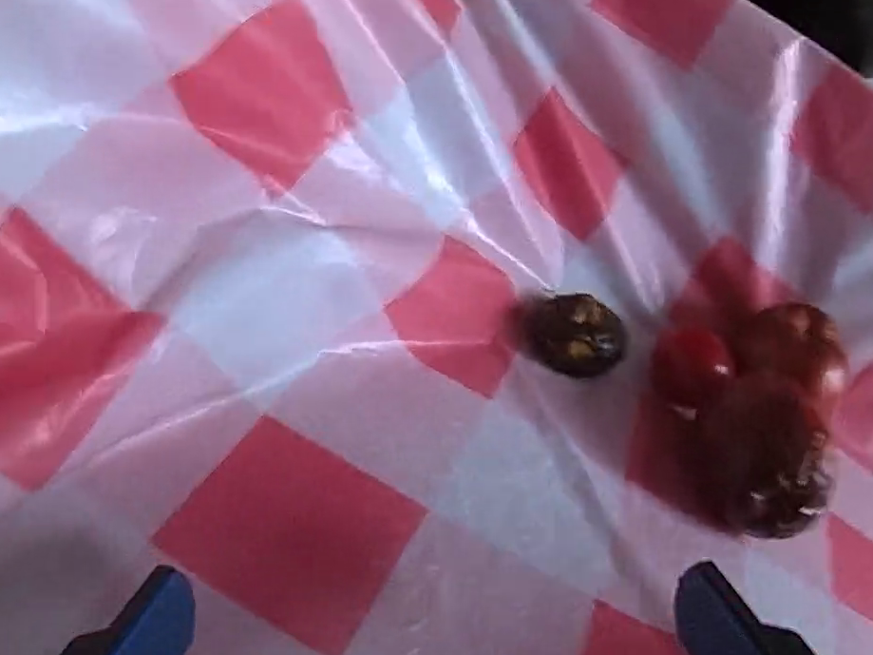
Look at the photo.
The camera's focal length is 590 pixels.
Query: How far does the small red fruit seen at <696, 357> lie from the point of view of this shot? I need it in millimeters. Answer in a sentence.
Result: From where the picture was taken, the small red fruit seen at <696, 357> is about 235 millimeters away.
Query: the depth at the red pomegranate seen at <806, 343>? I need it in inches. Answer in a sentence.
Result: Looking through the camera, the red pomegranate seen at <806, 343> is about 8.7 inches away.
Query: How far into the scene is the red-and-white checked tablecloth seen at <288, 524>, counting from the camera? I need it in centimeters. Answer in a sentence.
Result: The red-and-white checked tablecloth seen at <288, 524> lies at roughly 15.3 centimeters from the camera.
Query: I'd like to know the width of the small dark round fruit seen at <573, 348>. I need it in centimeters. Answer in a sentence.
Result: The estimated width of the small dark round fruit seen at <573, 348> is 4.4 centimeters.
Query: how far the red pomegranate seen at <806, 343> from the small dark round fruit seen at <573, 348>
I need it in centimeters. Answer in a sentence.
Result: Between the red pomegranate seen at <806, 343> and the small dark round fruit seen at <573, 348>, the distance is 11.0 centimeters.
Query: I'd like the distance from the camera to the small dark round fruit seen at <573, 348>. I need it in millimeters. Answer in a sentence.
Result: The range from the camera to the small dark round fruit seen at <573, 348> is 228 millimeters.
